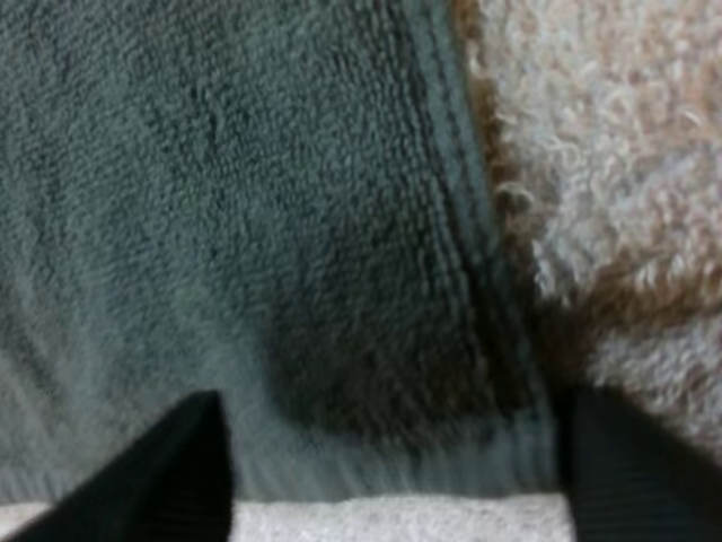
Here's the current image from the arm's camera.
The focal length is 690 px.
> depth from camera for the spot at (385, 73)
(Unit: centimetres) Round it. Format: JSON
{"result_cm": 11}
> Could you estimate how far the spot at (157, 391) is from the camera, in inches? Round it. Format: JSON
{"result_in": 6}
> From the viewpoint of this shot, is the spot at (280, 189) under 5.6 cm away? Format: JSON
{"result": false}
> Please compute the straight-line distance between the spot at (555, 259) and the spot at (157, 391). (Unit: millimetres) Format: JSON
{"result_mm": 101}
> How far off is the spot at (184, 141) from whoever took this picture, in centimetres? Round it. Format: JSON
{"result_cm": 13}
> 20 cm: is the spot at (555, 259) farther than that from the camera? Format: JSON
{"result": false}
